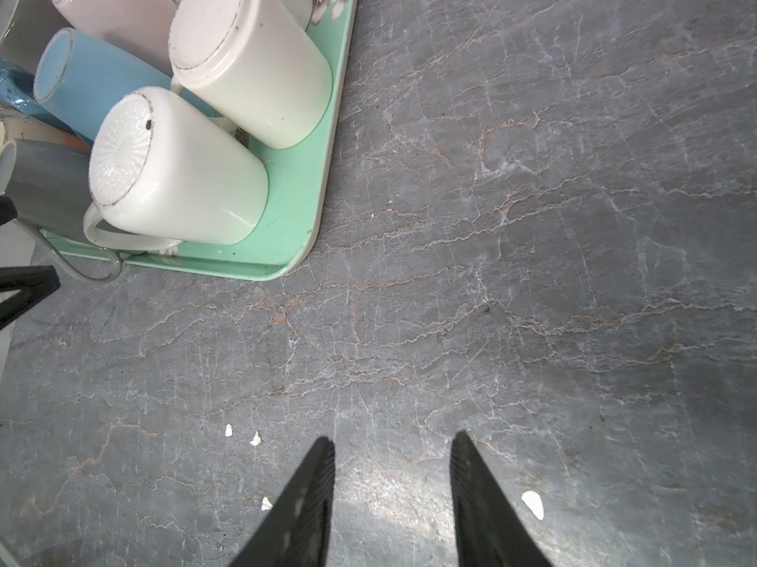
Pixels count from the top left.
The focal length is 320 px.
Should someone who says the light blue mug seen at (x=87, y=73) appears right of the gripper in the wrist camera view be corrected?
yes
In a left-to-right scan of the image, is the light blue mug met after or before the midpoint?
before
